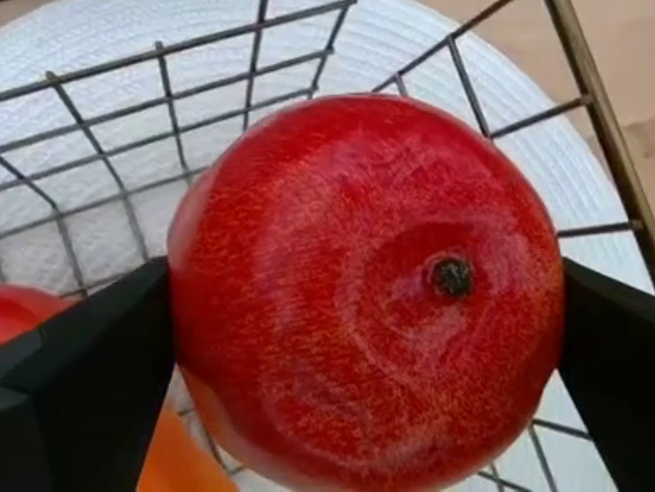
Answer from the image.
What about the red apple at (365, 289), within 2 centimeters of the jaw tips? (Y/N) N
